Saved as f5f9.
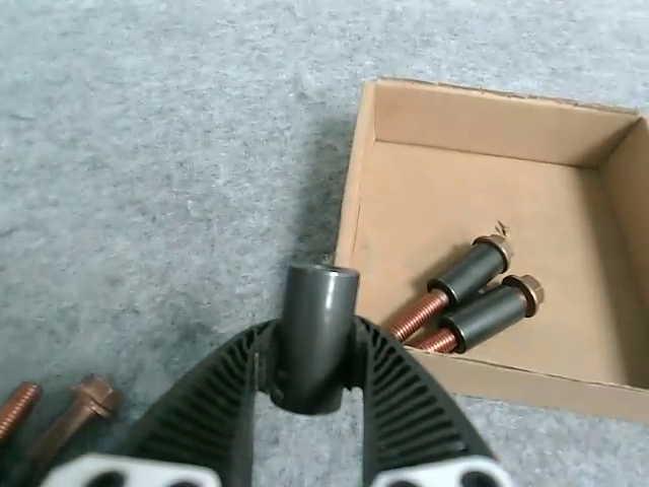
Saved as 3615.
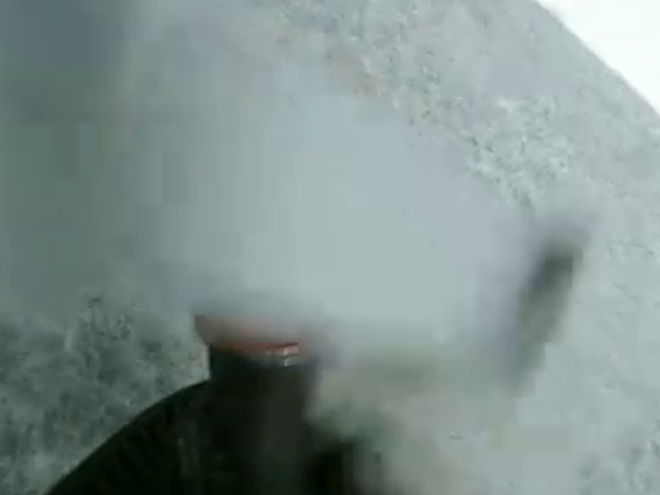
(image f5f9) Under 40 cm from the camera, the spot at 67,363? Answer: Yes
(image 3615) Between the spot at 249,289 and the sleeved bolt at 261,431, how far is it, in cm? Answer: About 12.1 cm, straight-line.
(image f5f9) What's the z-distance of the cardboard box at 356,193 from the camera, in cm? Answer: Around 19.1 cm.
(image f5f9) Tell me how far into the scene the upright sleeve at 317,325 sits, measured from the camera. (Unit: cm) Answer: 10.2 cm from the camera.
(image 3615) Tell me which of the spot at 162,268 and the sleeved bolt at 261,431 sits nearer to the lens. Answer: The closer one is the sleeved bolt at 261,431.
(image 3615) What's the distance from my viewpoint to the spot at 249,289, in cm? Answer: I'd say 22.8 cm.
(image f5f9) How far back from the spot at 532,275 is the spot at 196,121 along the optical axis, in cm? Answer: Roughly 5.4 cm farther from the camera.
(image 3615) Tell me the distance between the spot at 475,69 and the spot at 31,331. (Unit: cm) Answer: It's about 24.8 cm.
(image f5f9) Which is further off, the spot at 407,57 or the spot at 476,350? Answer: The spot at 407,57, I'd say.
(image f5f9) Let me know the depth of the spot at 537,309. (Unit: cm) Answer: Somewhere near 19.2 cm.
